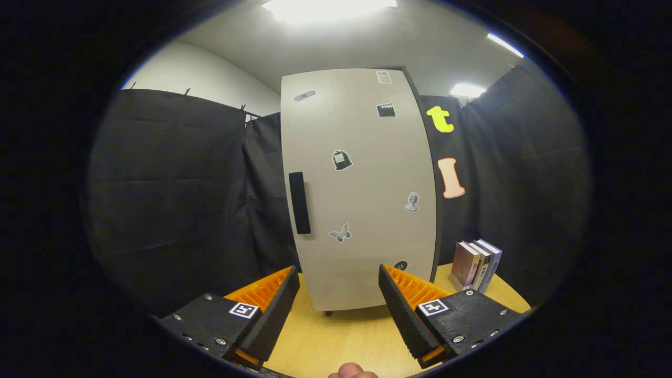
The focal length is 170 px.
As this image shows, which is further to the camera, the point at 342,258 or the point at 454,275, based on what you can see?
the point at 454,275

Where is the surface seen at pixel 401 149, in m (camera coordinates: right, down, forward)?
(0.132, -0.117, 0.349)

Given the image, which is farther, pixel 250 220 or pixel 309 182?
pixel 250 220

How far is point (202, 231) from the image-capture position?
0.689 metres

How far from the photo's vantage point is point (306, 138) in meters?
0.336

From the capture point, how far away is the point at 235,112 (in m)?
1.044

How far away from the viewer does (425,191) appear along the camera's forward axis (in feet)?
1.174

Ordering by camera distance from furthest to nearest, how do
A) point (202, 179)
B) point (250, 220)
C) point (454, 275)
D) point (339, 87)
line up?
point (250, 220) → point (202, 179) → point (454, 275) → point (339, 87)

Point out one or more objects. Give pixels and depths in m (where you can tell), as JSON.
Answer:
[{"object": "dark vertical handle", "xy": [299, 202], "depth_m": 0.329}, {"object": "cabinet", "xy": [362, 199], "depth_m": 0.348}, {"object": "wooden table", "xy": [341, 341]}, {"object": "bust", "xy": [412, 202], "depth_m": 0.357}, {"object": "butterfly", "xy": [341, 234], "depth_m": 0.348}]

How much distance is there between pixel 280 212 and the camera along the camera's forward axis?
0.986 metres

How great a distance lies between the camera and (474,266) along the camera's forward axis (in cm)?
43.1

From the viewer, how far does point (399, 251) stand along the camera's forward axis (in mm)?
360

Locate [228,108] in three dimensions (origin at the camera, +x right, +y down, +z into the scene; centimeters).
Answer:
(-88.6, -78.5, 97.1)

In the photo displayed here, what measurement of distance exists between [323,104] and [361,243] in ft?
1.182

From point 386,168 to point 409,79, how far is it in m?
0.318

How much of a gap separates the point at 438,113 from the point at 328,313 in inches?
62.05

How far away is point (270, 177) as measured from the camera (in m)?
1.042

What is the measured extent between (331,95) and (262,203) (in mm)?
889
